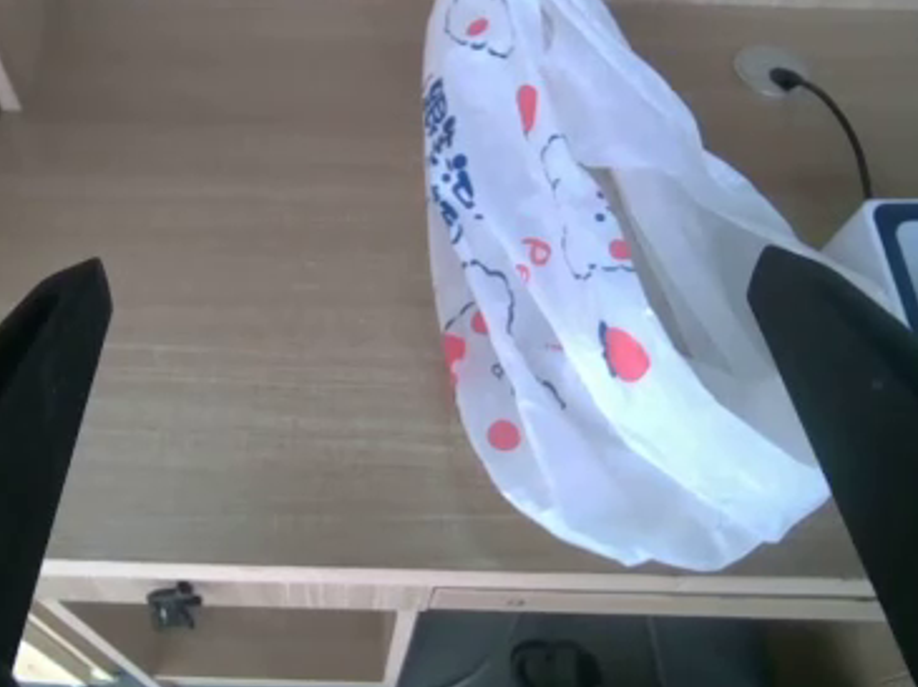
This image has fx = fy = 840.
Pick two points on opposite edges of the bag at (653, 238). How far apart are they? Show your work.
Actual size ≈ 21.4 cm
Edges: (430, 251), (792, 231)
Apparent size = √((792 − 430)² + (251 − 231)²) = 363 px
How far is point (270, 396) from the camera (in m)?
0.482
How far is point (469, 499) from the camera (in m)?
0.447
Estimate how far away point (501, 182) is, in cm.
42.9
